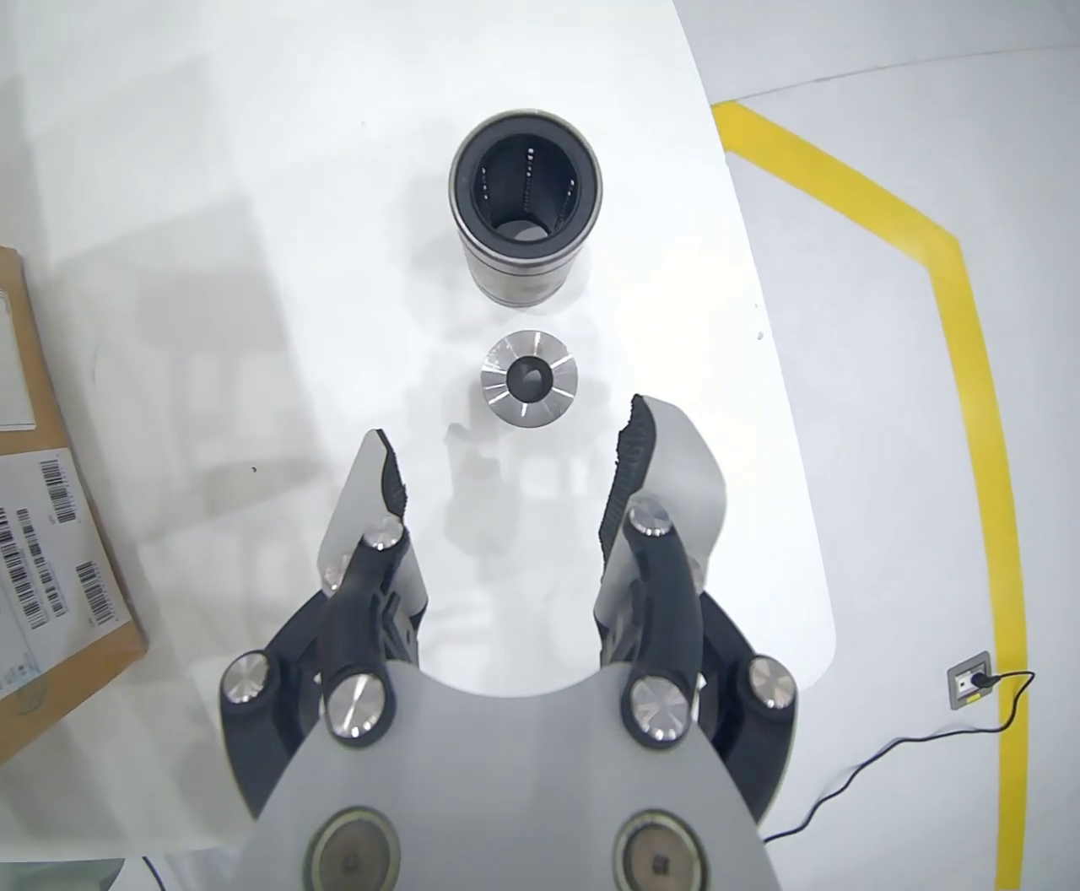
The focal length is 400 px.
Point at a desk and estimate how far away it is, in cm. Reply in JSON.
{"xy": [252, 255], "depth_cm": 19.7}
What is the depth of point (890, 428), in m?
0.78
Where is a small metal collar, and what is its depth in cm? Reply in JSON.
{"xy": [529, 380], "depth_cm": 15.4}
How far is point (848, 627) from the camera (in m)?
0.81
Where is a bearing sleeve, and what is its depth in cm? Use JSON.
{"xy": [525, 222], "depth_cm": 19.7}
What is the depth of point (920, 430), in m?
0.78
